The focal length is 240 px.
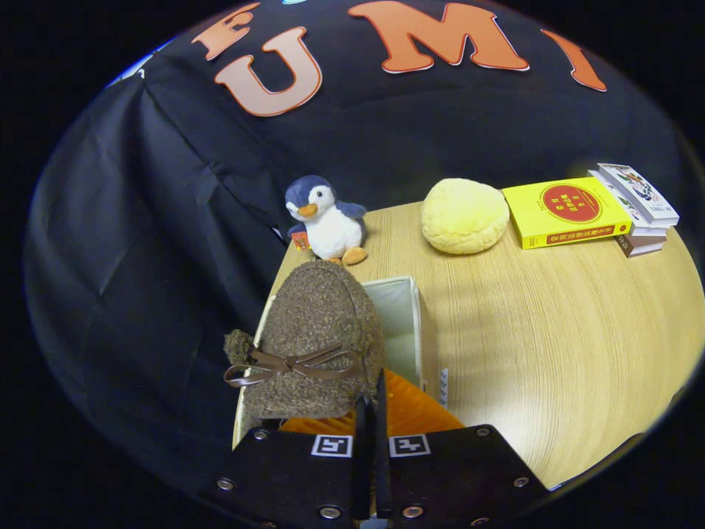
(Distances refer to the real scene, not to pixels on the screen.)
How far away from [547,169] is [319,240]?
2.091 ft

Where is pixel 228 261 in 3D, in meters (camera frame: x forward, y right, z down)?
(0.767, -0.437, -0.017)

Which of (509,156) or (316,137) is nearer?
(509,156)

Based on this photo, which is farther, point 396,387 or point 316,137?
point 316,137

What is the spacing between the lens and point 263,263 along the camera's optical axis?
2.886 feet

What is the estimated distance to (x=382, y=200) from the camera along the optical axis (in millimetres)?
704

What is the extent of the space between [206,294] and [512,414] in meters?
0.90

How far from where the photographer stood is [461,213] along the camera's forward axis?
1.178ft

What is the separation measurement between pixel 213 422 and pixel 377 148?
3.553ft

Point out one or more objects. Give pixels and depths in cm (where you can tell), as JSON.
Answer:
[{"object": "shoe", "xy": [315, 342], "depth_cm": 13.0}, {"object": "yellow book", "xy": [568, 211], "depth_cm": 31.7}, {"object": "round yellow cushion", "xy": [463, 216], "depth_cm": 35.7}, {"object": "box", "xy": [402, 323]}, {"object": "thin brown bow", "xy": [288, 365], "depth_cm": 11.6}, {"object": "toy penguin", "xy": [327, 217], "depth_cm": 47.0}]

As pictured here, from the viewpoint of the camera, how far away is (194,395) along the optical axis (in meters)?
0.54

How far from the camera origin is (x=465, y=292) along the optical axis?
37.7 cm

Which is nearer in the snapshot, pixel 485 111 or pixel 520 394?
pixel 520 394

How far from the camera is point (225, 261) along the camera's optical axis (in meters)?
0.76

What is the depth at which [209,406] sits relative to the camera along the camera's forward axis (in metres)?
0.55

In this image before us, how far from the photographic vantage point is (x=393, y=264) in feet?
1.58

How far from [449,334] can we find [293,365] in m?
0.30

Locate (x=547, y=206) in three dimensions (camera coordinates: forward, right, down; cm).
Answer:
(35.4, 38.6, -14.2)
